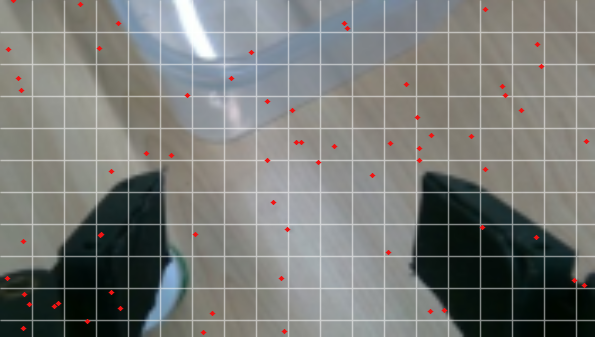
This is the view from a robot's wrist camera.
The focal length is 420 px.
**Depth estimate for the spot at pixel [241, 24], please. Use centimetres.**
25.0

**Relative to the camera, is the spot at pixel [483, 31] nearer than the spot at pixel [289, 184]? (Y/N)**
N.

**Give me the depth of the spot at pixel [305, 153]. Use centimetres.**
24.0

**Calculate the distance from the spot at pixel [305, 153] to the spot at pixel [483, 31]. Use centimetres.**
14.3

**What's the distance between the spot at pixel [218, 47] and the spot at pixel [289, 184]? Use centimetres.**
9.1

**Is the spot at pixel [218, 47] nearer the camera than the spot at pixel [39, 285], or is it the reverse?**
spot at pixel [39, 285]

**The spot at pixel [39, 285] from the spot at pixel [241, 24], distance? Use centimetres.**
21.6

